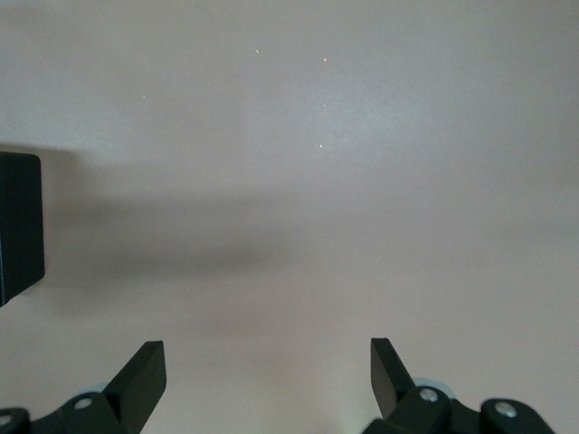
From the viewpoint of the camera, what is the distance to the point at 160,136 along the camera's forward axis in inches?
22.84

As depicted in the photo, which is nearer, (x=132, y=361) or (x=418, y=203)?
(x=132, y=361)

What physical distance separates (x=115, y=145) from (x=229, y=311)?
0.348 metres

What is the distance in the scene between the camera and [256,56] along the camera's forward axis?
1.821 feet

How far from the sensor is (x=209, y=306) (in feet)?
2.077

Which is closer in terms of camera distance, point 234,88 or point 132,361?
point 132,361

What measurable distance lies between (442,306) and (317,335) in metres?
0.231

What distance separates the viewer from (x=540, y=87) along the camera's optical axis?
0.555 meters

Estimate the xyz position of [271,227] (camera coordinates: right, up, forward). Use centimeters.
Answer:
(-3.4, -1.5, 60.5)

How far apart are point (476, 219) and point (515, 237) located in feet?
0.253

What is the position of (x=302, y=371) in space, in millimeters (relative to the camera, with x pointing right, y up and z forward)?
(20, -286, 654)

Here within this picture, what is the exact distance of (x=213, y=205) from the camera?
60.0 centimetres

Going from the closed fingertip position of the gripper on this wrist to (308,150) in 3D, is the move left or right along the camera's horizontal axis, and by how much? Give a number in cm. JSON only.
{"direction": "right", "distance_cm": 3.8}

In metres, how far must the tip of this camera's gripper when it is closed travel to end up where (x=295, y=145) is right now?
0.453

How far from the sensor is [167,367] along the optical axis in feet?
2.153

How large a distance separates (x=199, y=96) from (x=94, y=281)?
380 millimetres

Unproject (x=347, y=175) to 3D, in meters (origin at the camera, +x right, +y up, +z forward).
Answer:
(0.094, 0.071, 0.587)

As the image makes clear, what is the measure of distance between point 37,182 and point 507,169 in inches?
31.01

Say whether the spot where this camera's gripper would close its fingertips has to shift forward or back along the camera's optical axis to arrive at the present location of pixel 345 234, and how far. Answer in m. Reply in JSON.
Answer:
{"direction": "forward", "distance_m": 0.441}

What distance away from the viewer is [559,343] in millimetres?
633

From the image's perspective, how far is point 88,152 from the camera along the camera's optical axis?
23.11 inches

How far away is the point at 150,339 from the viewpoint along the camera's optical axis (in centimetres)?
64.7

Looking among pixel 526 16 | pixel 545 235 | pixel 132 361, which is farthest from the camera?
pixel 545 235

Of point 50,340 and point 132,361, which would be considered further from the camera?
point 50,340

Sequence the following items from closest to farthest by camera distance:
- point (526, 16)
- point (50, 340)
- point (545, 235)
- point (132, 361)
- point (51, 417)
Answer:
point (51, 417)
point (132, 361)
point (526, 16)
point (545, 235)
point (50, 340)

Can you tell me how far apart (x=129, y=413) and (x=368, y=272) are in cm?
53.3

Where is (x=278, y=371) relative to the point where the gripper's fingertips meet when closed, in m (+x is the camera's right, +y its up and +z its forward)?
(-0.015, -0.227, 0.491)
